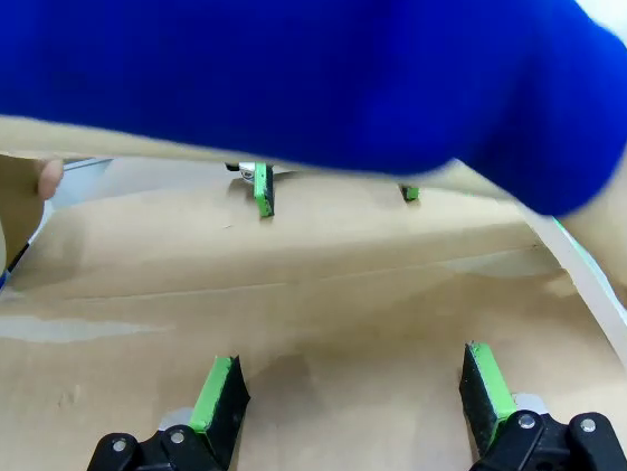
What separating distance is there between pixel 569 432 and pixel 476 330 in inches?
3.56

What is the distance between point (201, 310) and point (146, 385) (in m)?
0.050

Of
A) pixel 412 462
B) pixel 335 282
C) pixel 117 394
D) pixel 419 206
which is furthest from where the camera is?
pixel 419 206

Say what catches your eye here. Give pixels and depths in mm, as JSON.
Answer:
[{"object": "cardboard", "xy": [296, 321], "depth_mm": 189}]

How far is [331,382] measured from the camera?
16.0 cm

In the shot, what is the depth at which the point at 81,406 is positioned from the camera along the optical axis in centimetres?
15.7

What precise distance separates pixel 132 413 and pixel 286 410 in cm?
6.9

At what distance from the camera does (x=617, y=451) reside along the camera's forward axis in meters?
0.067

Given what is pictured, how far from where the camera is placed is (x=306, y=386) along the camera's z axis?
0.522 ft

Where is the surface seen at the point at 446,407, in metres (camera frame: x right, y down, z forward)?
(0.052, 0.067, 0.143)

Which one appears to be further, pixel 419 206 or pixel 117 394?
pixel 419 206

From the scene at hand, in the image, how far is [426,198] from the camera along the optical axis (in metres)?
0.261

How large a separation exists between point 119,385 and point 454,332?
0.157 m

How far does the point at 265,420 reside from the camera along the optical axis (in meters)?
0.148

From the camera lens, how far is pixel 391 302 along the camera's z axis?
0.192 m

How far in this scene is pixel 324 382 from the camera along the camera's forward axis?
6.30 inches

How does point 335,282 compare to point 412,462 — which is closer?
point 412,462

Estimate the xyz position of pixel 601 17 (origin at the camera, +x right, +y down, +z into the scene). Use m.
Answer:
(0.404, -0.308, 0.405)
